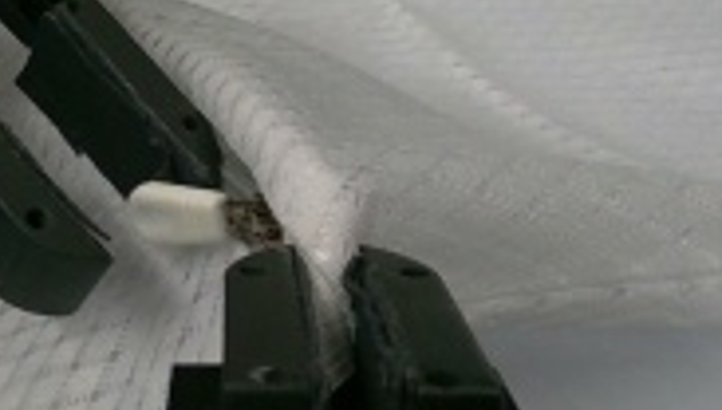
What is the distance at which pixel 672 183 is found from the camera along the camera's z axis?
0.183 metres

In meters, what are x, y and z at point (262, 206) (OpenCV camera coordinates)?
(-0.015, 0.000, 0.125)

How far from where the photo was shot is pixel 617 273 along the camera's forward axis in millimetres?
161

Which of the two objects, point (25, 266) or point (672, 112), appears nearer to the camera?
point (25, 266)

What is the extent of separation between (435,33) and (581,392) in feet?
0.372

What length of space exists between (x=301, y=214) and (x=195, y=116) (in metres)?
0.035

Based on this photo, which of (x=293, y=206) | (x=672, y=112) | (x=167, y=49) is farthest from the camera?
(x=672, y=112)

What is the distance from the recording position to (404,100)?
0.211 meters

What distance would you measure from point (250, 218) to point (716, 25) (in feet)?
0.532

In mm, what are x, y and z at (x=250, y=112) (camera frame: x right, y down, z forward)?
(-17, -14, 129)

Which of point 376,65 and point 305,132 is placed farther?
point 376,65

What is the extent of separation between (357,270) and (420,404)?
1.08 inches

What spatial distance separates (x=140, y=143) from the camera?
0.139 meters

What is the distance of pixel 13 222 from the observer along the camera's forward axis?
0.389 feet

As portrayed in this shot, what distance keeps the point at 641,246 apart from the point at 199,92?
87 millimetres

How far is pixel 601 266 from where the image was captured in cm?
16.1

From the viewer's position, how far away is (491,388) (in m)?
0.074

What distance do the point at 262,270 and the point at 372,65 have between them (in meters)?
0.144

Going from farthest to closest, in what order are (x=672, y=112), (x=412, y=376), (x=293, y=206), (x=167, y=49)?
(x=672, y=112) → (x=167, y=49) → (x=293, y=206) → (x=412, y=376)

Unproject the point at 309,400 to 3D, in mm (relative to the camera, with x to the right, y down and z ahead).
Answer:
(-5, 17, 73)

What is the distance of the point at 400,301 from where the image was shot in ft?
0.291

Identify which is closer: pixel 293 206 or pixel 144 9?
pixel 293 206

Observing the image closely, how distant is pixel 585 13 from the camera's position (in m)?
0.243
